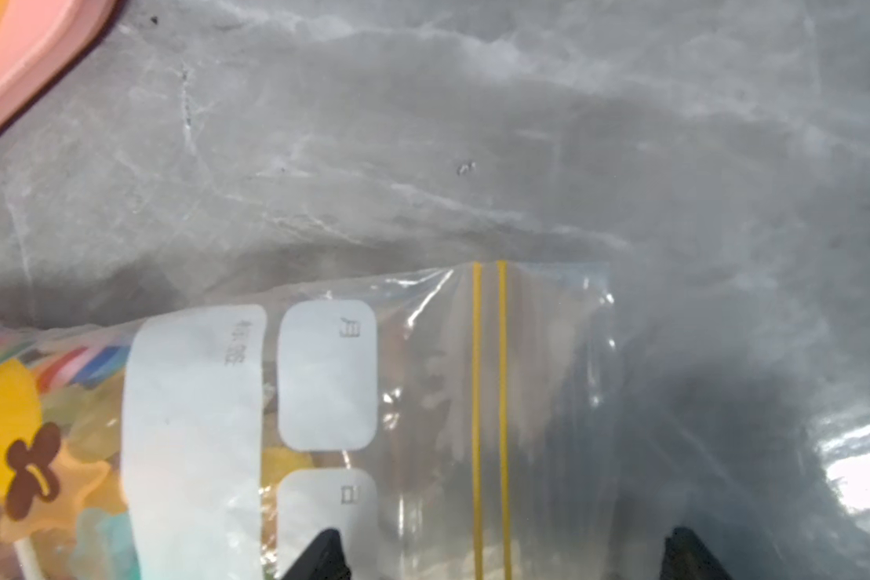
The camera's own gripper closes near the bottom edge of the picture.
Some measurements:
The distance separating the pink tray located at (31,61) from the fingertips is 162 millimeters.
Measured along the approach axis, the fingertips are short of the ziploc bag located at (89,483) by 12 millimeters.
Seen from the wrist camera, the ziploc bag located at (89,483) is offset from the fingertips by 84 millimeters left.
